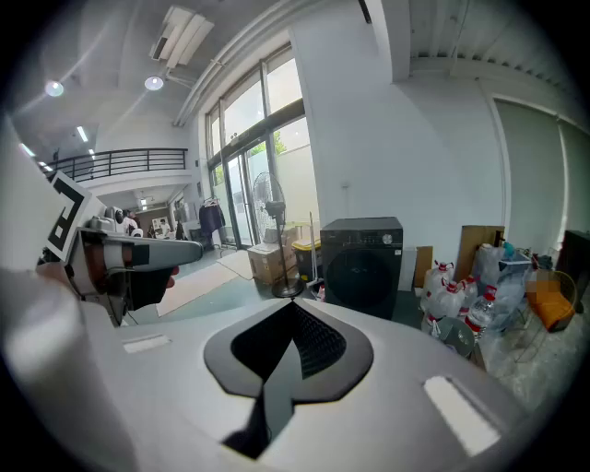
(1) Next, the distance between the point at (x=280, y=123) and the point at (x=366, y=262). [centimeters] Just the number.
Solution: 251.7
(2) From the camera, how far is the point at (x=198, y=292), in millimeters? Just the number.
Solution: 1731
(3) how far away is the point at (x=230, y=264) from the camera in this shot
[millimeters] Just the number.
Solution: 2669
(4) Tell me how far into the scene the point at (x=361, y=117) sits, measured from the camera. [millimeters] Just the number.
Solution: 1223
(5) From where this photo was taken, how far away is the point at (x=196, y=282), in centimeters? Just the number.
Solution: 201.1
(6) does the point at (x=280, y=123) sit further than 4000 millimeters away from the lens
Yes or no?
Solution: no
